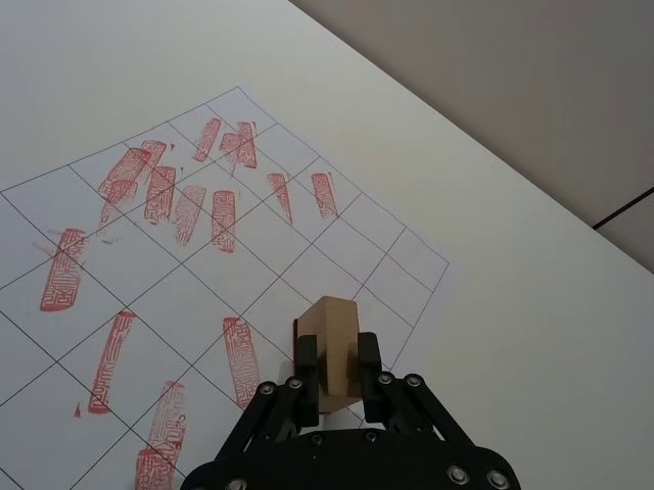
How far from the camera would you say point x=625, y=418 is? 27.4 cm
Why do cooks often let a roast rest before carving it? Resting helps the meat hold on to its juices, so less runs out when it is sliced.
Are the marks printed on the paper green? No, they're red.
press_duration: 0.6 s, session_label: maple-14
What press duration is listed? The listed press duration is 0.6 s.
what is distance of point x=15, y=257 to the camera 17.7 cm
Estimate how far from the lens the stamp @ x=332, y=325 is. 17.2 cm
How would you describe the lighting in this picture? The lighting is soft and rather dim, with no harsh glare on the paper.
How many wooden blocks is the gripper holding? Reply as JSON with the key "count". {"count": 1}
